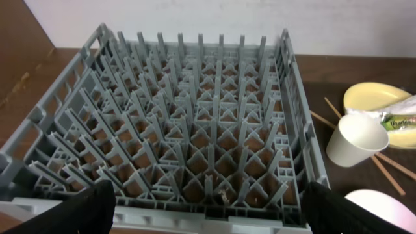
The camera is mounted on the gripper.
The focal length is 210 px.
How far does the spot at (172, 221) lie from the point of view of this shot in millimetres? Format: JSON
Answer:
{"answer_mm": 270}
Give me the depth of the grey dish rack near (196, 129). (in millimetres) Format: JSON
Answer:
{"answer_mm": 442}
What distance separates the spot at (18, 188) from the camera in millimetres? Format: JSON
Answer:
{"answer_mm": 339}
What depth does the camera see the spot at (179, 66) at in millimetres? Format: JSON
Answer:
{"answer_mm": 549}
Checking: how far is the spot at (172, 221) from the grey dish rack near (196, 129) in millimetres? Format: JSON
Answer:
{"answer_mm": 204}
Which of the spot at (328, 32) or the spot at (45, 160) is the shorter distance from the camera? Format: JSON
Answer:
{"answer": "spot at (45, 160)"}
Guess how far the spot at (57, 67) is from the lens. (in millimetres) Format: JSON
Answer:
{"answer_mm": 593}
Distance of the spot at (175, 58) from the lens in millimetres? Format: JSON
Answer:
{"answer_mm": 562}
